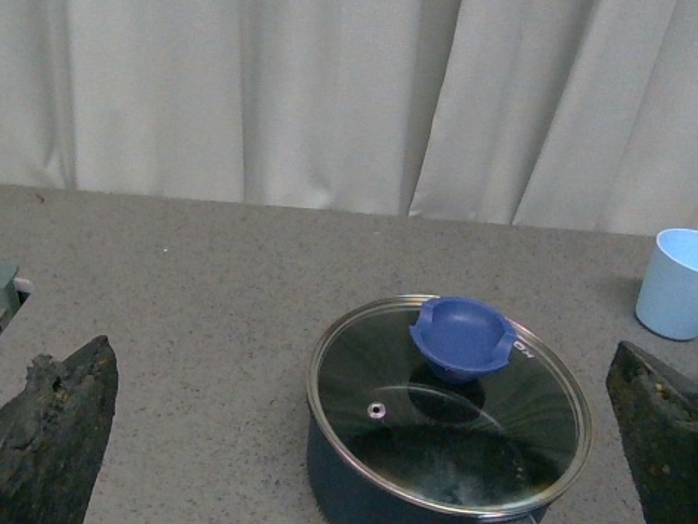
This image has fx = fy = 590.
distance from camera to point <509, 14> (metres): 0.573
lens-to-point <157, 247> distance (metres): 0.609
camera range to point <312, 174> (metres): 0.691
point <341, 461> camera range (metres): 0.318
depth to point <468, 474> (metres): 0.319
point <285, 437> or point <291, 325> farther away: point <291, 325>
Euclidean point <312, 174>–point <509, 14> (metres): 0.268
